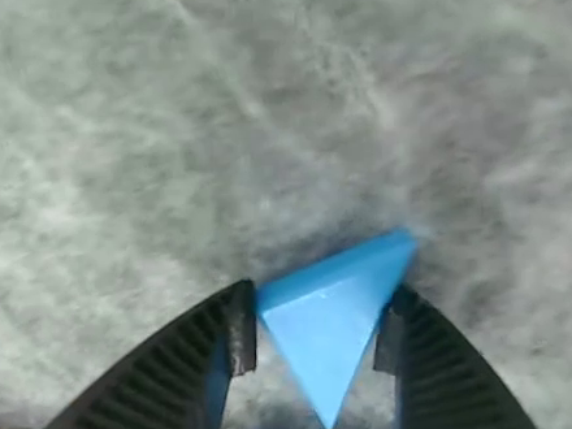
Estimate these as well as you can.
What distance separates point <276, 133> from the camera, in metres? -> roughly 0.111 m
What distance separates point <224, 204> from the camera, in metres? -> roughly 0.118 m
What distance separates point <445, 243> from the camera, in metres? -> roughly 0.114 m
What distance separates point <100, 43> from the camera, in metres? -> roughly 0.110 m
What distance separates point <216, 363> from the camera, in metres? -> roughly 0.104 m
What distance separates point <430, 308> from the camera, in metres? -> roughly 0.113 m
